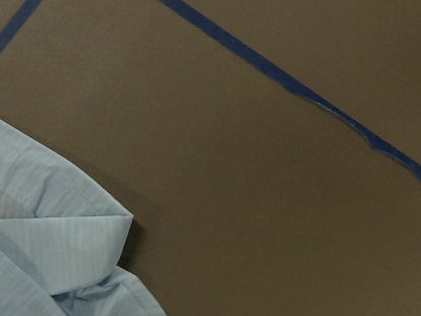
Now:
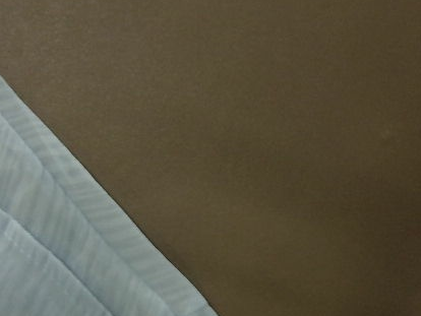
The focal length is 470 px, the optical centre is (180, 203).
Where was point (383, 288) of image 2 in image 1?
out of view
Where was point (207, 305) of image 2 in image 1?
out of view
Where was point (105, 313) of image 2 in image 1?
out of view
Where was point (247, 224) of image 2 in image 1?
out of view
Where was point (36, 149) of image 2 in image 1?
out of view
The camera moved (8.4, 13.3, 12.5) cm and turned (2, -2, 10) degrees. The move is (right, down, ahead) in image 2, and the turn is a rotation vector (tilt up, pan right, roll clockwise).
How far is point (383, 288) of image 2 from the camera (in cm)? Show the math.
Same point in image 1: out of view, so can't triangulate
Depth ≈ 15.3 cm
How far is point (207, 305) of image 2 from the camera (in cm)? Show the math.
Same point in image 1: out of view, so can't triangulate
Depth ≈ 16.2 cm
